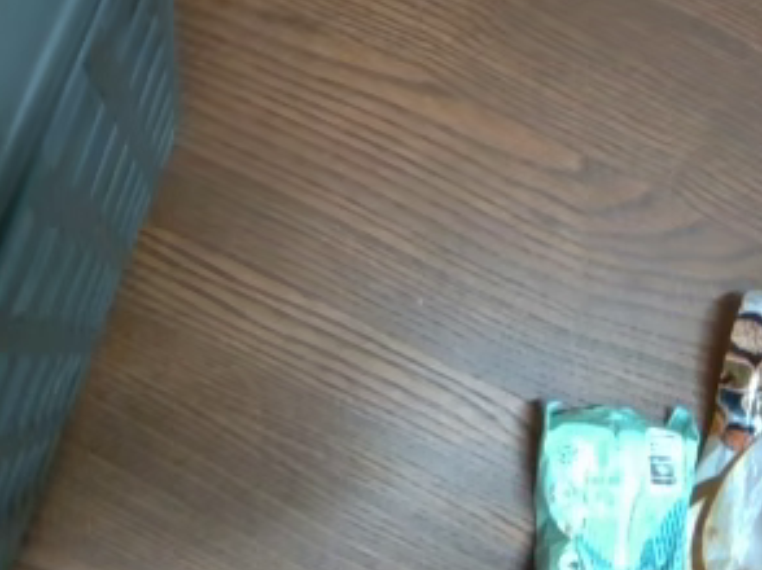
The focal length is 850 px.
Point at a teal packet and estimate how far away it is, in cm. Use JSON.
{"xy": [618, 457], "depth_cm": 38.9}
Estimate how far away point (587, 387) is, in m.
0.413
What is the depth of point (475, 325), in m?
0.412
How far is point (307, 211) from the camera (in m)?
0.409
